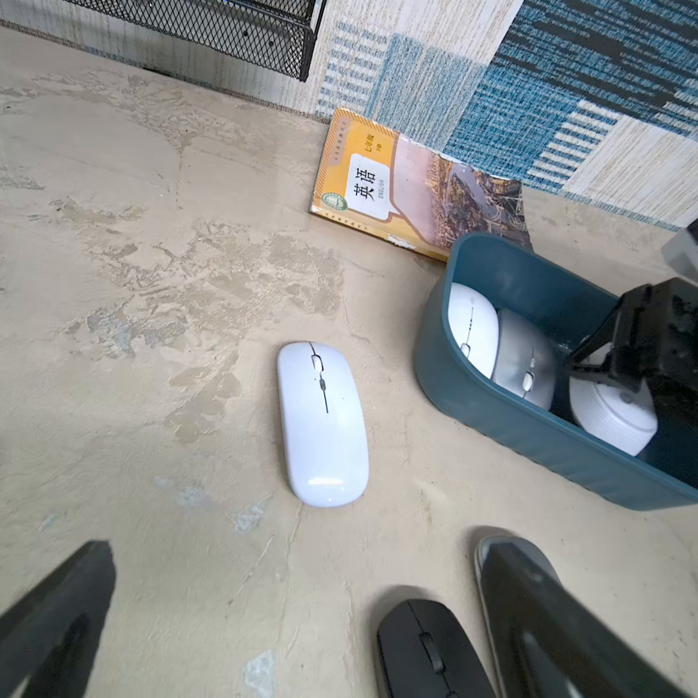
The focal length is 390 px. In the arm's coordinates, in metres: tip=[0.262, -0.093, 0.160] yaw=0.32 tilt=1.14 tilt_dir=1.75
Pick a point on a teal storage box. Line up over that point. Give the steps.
Teal storage box: pixel (517, 435)
Spot straight below the gripper: (226, 610)
Error right in the picture ≈ 0.198 m
Error up in the picture ≈ 0.102 m
Picture right, in the arm's axes = (cos(yaw), sin(yaw)) = (cos(0.32), sin(0.32)) = (0.949, 0.315)
Picture up, in the arm's axes = (-sin(yaw), cos(yaw)) = (-0.315, 0.949)
Move = error right * picture right + error up * picture up = 0.198 * (0.949, 0.315) + 0.102 * (-0.315, 0.949) = (0.156, 0.159) m
Target = tip + move = (0.262, -0.093) + (0.156, 0.159) = (0.418, 0.066) m
Distance to move = sqrt(0.156^2 + 0.159^2) = 0.223 m
Lined up already (within 0.02 m)? 0.223 >= 0.02, so no
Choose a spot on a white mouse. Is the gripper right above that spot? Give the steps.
White mouse: pixel (609, 417)
Spot straight below the gripper: (226, 610)
Error right in the picture ≈ 0.263 m
Error up in the picture ≈ 0.112 m
Picture right, in the arm's axes = (cos(yaw), sin(yaw)) = (cos(0.32), sin(0.32)) = (0.949, 0.315)
Picture up, in the arm's axes = (-sin(yaw), cos(yaw)) = (-0.315, 0.949)
Move = error right * picture right + error up * picture up = 0.263 * (0.949, 0.315) + 0.112 * (-0.315, 0.949) = (0.214, 0.189) m
Target = tip + move = (0.262, -0.093) + (0.214, 0.189) = (0.476, 0.096) m
Distance to move = sqrt(0.214^2 + 0.189^2) = 0.286 m
Lined up (within 0.02 m)? 0.286 >= 0.02, so no
